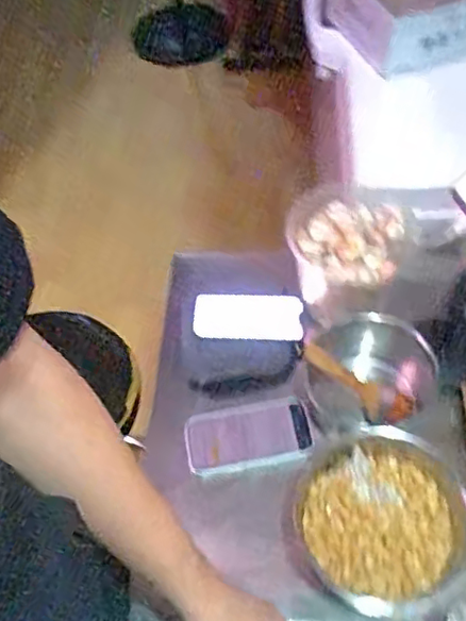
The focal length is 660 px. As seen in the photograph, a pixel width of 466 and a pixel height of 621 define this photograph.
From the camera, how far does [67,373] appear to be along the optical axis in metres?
0.503

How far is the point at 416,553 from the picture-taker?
67.7 cm

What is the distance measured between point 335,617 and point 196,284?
0.492 meters

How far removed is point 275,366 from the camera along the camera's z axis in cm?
85.6

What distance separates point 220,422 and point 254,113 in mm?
517

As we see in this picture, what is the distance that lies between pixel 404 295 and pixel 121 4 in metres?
0.646

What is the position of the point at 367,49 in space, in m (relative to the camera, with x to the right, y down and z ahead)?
(0.226, -0.439, 1.113)

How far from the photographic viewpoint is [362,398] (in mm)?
814

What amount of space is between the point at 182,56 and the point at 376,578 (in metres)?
0.861

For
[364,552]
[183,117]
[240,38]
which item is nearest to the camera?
[364,552]

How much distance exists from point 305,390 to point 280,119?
46.8cm

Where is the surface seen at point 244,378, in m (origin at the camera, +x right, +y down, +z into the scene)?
(0.015, 0.088, 0.864)

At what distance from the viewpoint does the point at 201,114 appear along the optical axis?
1.120 metres

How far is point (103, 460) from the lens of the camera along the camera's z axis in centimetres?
51.9

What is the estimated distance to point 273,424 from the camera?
0.816 metres

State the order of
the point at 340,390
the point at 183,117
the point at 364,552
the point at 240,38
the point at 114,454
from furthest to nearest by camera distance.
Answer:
1. the point at 183,117
2. the point at 240,38
3. the point at 340,390
4. the point at 364,552
5. the point at 114,454

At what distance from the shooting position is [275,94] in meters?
1.036

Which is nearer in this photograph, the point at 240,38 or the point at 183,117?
the point at 240,38

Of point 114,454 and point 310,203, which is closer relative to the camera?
point 114,454

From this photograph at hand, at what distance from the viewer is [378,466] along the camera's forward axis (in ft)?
2.363

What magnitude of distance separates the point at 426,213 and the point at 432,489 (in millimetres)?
375

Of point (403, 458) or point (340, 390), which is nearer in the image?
point (403, 458)

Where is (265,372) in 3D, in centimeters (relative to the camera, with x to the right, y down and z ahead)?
(4.2, 8.1, 85.8)
